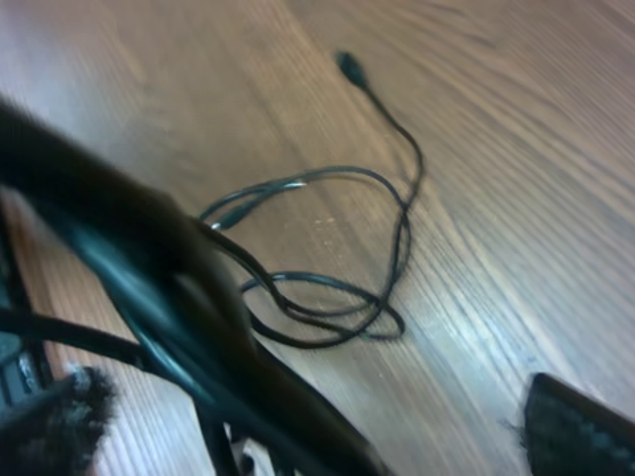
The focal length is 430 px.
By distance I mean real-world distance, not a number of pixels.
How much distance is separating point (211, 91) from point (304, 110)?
10.5 centimetres

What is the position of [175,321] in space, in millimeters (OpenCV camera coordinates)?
(-22, 13, 67)

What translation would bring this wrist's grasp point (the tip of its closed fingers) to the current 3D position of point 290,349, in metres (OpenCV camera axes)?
(-0.022, 0.054, 0.245)

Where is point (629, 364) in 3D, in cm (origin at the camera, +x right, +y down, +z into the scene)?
(20.7, 8.4, 28.1)

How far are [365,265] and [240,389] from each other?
10.88 inches

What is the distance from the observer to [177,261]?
0.07 m

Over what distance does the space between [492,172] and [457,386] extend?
0.17 metres

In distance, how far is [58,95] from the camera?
48.6 cm

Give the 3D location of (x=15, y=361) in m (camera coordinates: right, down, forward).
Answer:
(-0.264, 0.108, 0.376)

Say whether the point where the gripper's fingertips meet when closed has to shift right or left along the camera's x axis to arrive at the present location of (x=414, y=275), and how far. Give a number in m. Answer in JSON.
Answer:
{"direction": "right", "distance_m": 0.074}

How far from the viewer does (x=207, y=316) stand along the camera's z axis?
7.0 centimetres

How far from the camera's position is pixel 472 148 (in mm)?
348

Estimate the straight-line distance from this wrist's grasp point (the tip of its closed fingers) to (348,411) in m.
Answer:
0.24

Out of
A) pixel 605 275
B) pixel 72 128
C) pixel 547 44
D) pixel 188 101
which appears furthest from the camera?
pixel 72 128

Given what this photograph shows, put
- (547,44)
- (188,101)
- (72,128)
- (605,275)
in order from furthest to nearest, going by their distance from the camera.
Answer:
(72,128)
(188,101)
(547,44)
(605,275)

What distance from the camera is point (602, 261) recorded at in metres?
0.30

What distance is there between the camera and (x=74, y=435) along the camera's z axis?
0.09m

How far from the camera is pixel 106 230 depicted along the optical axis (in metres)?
0.06

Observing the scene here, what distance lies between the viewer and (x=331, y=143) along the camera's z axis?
382 millimetres

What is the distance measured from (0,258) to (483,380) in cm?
43.7

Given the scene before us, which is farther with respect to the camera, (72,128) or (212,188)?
(72,128)

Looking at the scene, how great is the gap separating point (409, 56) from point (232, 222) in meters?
0.22

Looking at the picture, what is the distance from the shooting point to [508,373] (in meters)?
0.30

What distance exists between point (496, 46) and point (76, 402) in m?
0.40

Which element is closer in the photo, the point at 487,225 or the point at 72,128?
the point at 487,225

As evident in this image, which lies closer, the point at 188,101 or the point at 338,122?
the point at 338,122

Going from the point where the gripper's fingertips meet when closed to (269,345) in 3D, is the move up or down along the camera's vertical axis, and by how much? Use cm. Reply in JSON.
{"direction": "down", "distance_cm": 5.2}
